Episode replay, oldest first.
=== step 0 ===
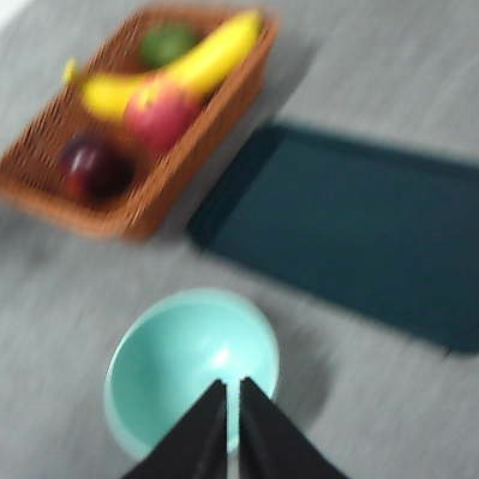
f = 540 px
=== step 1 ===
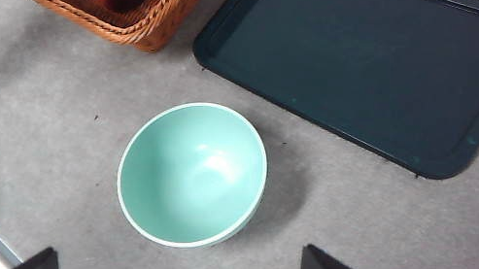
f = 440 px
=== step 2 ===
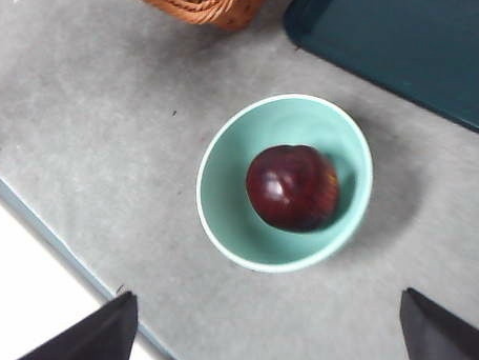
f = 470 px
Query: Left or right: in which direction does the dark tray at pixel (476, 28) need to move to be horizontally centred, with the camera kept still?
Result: Left.
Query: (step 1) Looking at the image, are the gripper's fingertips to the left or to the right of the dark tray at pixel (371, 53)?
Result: Left.
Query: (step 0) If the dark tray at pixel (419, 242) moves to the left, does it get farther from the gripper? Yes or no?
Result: No.
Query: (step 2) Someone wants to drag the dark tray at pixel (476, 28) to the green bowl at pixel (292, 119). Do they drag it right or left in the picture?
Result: Left.
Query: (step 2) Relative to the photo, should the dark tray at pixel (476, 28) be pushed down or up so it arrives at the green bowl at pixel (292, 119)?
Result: Down.
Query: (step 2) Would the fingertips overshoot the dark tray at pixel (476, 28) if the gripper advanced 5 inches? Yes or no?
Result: No.
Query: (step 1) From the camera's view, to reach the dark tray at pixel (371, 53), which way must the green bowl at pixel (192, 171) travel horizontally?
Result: Right.
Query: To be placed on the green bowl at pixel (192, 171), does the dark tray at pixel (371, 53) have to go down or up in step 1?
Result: Down.
